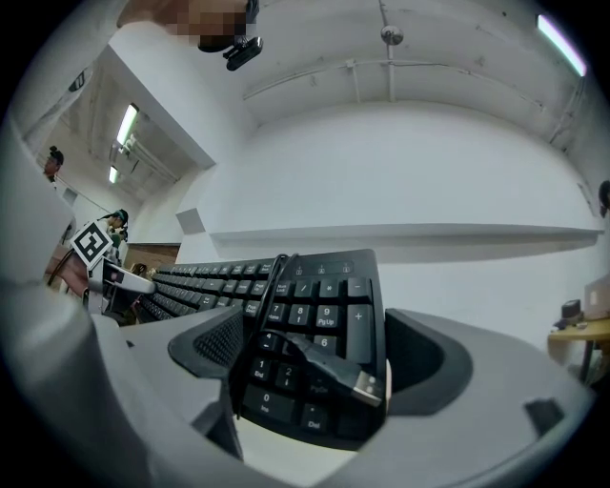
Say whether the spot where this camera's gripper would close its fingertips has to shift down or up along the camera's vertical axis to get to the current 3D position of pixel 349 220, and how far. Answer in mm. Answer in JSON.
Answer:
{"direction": "up", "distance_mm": 149}

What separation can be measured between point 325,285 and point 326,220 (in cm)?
62.7

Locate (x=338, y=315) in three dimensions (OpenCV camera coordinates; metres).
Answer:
(0.019, 0.046, 0.083)

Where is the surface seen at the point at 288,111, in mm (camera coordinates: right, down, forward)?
(-244, -1592, 1402)

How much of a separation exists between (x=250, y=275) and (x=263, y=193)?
95.0 cm

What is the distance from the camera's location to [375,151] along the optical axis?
2.631ft

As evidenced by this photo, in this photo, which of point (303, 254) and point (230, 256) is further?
point (230, 256)

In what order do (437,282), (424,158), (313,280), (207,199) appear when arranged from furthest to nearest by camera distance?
(207,199) → (424,158) → (437,282) → (313,280)

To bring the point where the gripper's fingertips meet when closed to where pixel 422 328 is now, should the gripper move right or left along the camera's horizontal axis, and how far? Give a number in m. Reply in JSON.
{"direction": "right", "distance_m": 0.060}

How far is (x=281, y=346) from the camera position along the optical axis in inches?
3.00

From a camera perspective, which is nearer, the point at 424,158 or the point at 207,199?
the point at 424,158

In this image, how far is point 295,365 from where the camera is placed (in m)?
0.067

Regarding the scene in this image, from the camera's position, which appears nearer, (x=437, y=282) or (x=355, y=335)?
(x=355, y=335)

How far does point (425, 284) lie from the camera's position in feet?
1.891

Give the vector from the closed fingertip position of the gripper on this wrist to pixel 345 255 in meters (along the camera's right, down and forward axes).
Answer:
(0.037, -0.041, 0.005)

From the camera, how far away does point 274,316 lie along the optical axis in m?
0.090

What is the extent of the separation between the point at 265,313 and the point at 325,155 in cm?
105.7

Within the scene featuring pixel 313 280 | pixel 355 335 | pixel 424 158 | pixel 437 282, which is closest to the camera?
pixel 355 335

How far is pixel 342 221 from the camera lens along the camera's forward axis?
67.6 centimetres

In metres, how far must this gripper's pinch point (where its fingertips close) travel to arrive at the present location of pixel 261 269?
0.044

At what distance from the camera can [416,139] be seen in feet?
2.441

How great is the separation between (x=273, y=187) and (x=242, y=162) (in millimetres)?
680

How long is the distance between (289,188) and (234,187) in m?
0.574

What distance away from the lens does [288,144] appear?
1138 millimetres

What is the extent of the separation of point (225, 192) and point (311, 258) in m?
1.327

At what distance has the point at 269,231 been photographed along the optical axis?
823mm

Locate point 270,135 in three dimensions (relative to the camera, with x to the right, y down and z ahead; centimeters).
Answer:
(-41.8, -115.5, 135.1)
